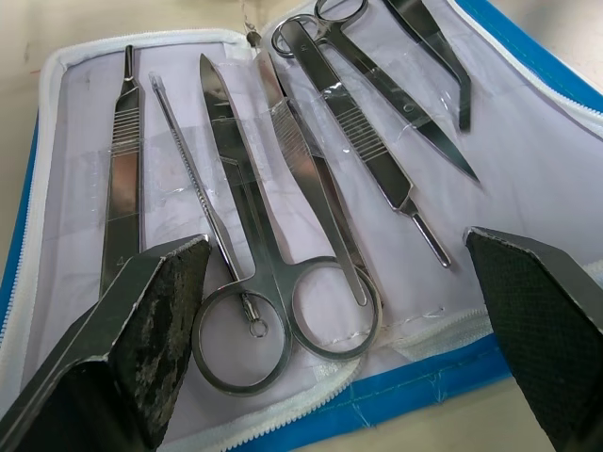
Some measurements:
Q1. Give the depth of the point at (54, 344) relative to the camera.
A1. Judging by eye, the point at (54, 344) is 8.6 cm from the camera.

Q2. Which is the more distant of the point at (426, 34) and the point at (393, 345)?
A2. For the point at (426, 34) versus the point at (393, 345), the deeper object is the point at (426, 34).

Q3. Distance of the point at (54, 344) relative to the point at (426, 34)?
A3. Between the point at (426, 34) and the point at (54, 344), the distance is 15.7 cm.

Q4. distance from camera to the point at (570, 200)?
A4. From the lens, the point at (570, 200) is about 9.7 cm away.

